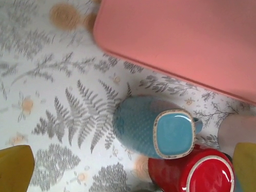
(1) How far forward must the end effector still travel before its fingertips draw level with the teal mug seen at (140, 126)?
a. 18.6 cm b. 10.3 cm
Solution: b
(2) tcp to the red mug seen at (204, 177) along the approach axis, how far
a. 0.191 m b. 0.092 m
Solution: b
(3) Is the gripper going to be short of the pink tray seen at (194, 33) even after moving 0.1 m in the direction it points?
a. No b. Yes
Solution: b
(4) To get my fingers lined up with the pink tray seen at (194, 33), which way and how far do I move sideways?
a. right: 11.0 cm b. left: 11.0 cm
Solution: a
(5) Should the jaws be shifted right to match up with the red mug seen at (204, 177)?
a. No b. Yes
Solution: b
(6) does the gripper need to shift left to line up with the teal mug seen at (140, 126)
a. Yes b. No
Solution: b
